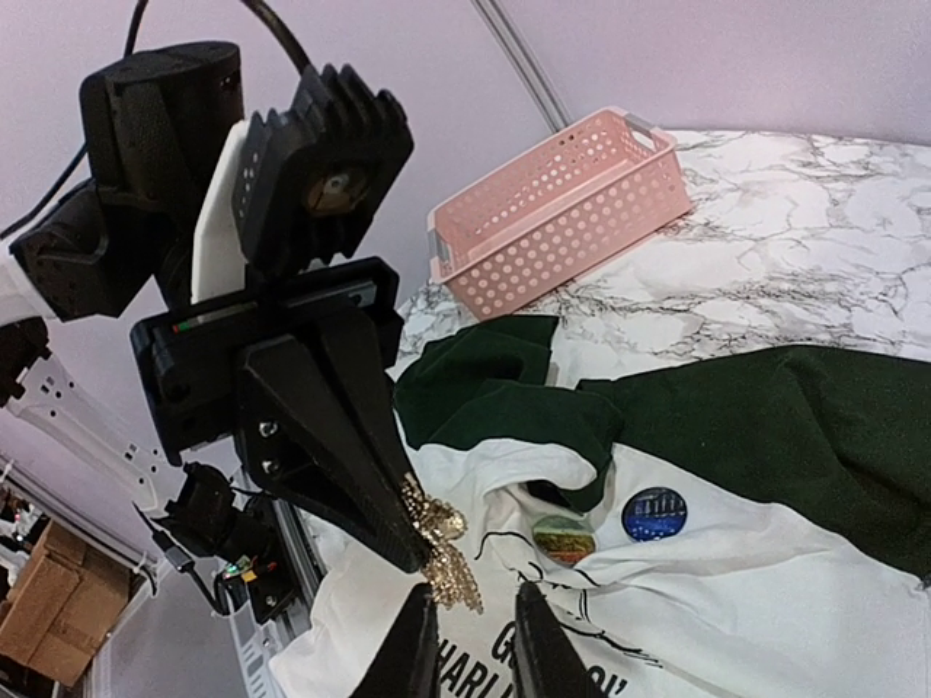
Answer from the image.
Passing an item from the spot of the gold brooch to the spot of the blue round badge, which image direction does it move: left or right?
Right
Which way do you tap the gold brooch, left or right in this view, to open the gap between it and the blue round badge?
Left
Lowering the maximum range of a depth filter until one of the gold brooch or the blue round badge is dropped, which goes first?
The blue round badge
